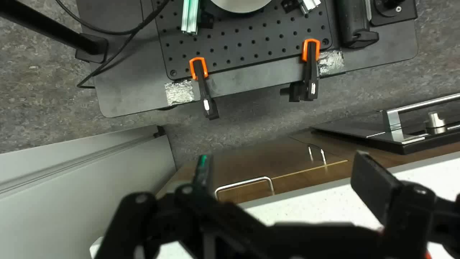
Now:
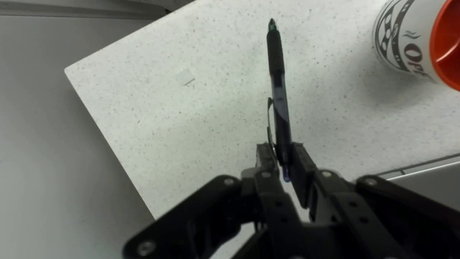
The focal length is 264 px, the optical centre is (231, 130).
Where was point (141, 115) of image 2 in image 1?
out of view
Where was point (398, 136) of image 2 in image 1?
out of view
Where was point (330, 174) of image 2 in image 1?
on the gripper
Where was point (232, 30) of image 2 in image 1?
hidden
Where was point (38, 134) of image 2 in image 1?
out of view
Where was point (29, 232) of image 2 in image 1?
out of view
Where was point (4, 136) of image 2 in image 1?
out of view
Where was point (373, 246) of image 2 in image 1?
on the gripper
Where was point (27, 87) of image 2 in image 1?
[46, 249]
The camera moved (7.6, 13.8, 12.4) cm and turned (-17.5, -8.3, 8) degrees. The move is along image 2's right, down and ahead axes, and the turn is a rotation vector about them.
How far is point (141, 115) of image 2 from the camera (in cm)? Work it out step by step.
In image 1: out of view, so can't triangulate
Estimated depth ~ 32.4 cm
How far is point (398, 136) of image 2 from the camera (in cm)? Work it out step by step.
In image 1: out of view, so can't triangulate
Estimated depth ~ 29.6 cm
